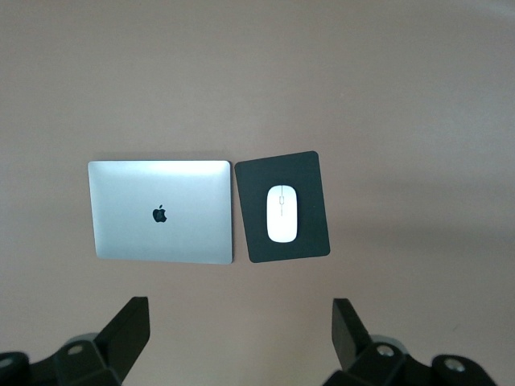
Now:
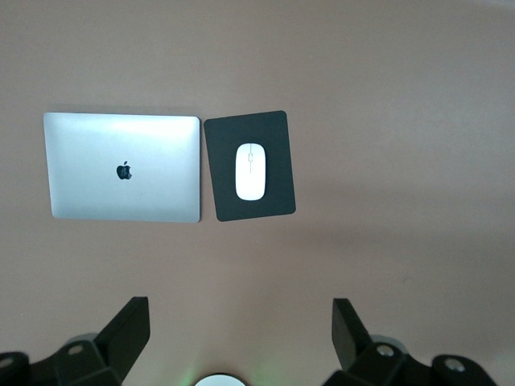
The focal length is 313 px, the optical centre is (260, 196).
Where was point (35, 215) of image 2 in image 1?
[82, 255]
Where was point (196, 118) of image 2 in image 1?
[227, 162]
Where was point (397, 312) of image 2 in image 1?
hidden
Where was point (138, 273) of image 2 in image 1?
[174, 312]
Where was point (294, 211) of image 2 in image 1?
[328, 252]
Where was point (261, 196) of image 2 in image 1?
[293, 238]
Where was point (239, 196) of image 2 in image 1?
[271, 238]
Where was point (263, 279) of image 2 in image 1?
[298, 322]
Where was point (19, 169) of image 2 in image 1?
[68, 213]
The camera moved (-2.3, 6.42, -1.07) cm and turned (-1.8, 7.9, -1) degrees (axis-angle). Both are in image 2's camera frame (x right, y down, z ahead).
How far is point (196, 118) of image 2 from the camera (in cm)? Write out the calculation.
Match in image 1: (227, 162)
Lens distortion: small
Corrected for the turn = (227, 162) rotated by (1.8, -7.9, 1) degrees = (183, 150)
Disparity in y = 150 - 118 = 32 px
Pixels from centre = 150 - 196 = -46 px
Depth = (focal length * move down - pixels from centre * move ahead) / disparity = (313 * 6.42 - (-46) * (-1.07)) / 32 = (2009.46 - 49.22) / 32 = 1960.24 / 32 = 61.3 cm
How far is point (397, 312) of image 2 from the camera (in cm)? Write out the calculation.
Match in image 1: hidden, so can't triangulate
Estimated depth ≈ 69.0 cm
